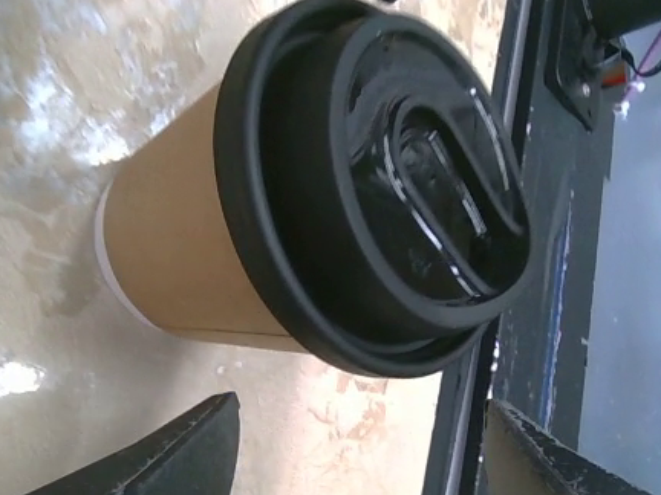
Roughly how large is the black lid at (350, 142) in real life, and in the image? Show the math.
True span: about 8.4 cm
Edges: (294, 5), (442, 365)
Span in pixels = sqrt((442 - 294)^2 + (365 - 5)^2) = 389 px
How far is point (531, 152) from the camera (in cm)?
39.2
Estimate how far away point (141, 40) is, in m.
0.193
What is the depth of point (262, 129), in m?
0.113
